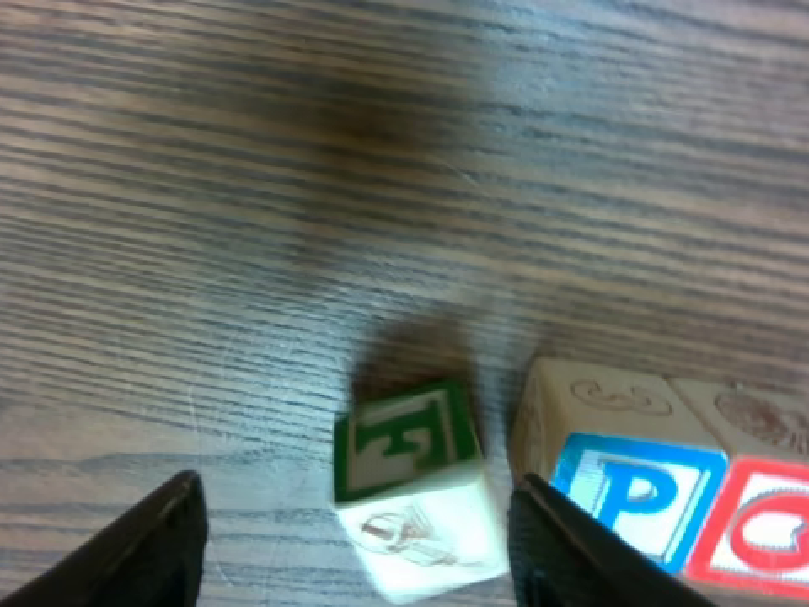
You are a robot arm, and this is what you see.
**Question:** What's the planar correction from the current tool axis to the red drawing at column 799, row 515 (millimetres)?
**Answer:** About 82 mm right and 6 mm down.

